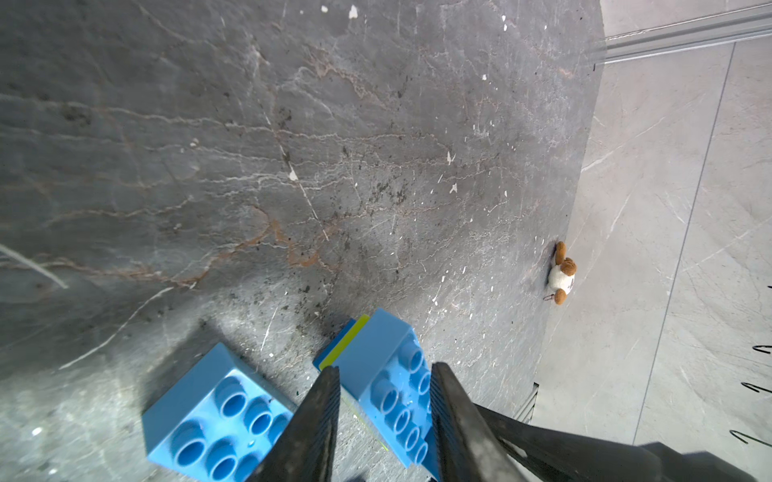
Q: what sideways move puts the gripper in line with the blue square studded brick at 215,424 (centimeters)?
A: left by 6.0
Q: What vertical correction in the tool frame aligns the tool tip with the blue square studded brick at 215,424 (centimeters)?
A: down by 1.3
